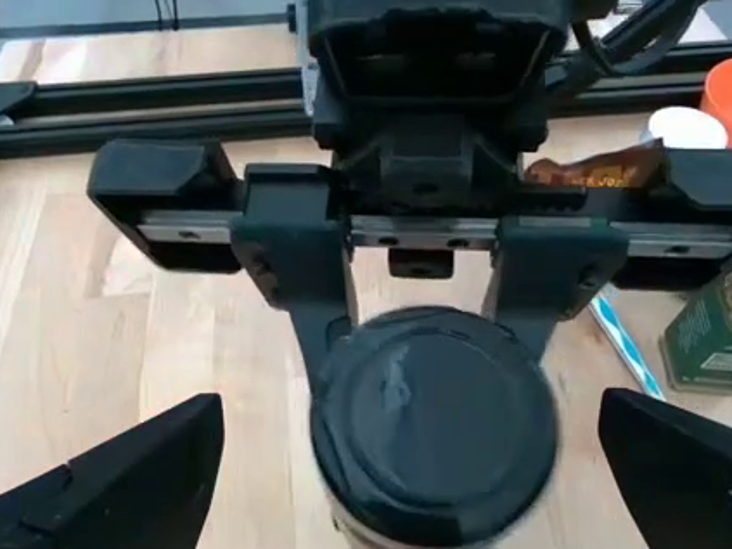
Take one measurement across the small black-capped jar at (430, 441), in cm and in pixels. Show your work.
Real size ≈ 4.0 cm
Opposite edges: (323, 475), (553, 404)
Apparent size = √((553 - 323)² + (475 - 404)²) = 241 px
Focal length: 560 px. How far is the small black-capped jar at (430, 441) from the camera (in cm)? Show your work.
Distance = focal length × real size / apparent size = 560 × 4.0 / 241 = 9.3 cm
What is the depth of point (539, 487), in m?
0.092
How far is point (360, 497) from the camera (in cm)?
8.8
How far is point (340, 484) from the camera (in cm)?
9.0
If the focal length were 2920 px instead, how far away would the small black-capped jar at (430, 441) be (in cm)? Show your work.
Distance = focal length × real size / apparent size = 2920 × 4.0 / 241 = 48.5 cm
